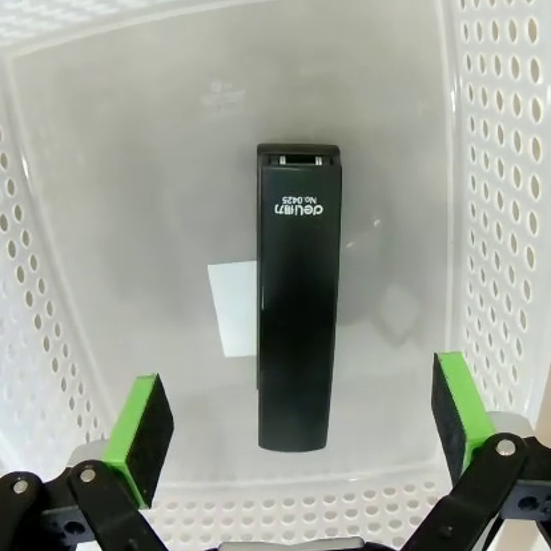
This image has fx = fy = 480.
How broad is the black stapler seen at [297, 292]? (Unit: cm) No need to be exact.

3

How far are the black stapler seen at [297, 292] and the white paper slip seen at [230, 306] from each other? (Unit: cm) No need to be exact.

6

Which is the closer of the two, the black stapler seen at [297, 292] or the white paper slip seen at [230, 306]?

black stapler

